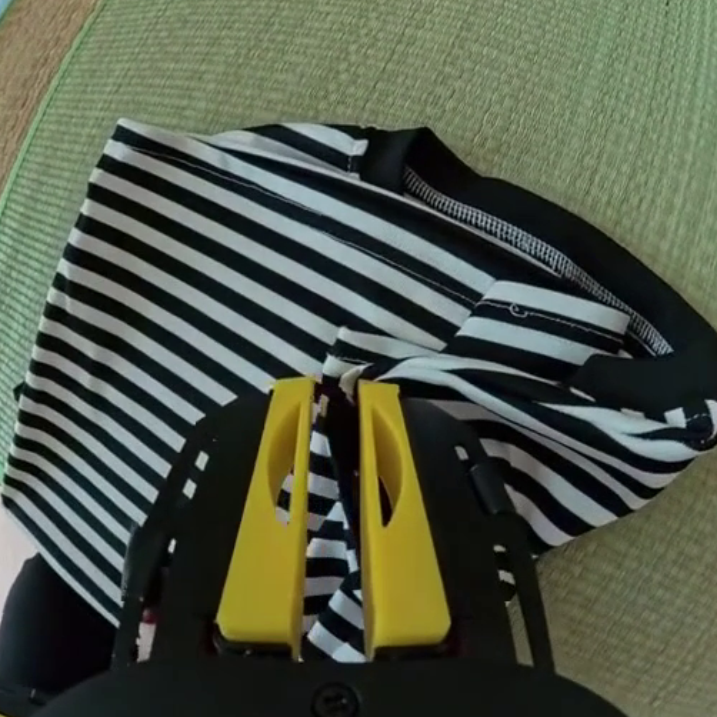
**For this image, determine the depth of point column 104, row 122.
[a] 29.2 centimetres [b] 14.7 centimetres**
a

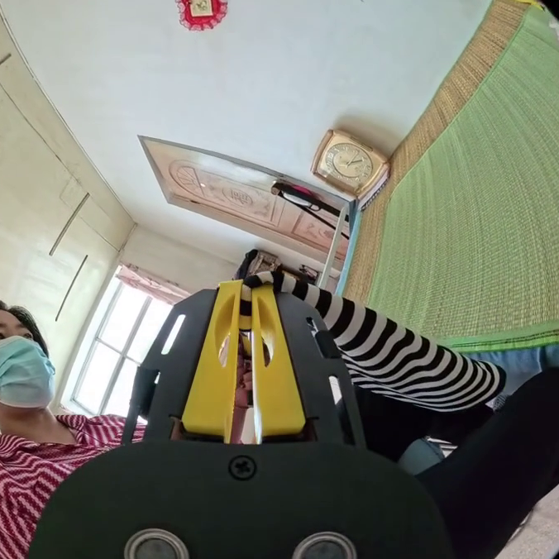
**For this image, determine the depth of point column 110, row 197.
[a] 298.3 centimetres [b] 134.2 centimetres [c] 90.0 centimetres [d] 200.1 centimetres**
a

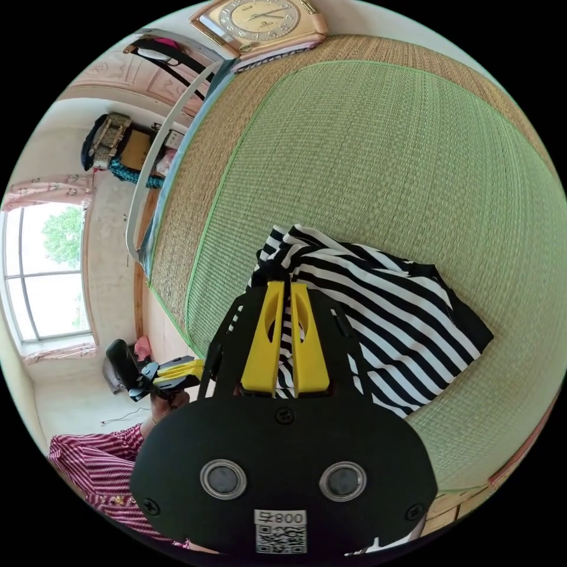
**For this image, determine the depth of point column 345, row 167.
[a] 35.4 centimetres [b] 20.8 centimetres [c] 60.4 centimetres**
b

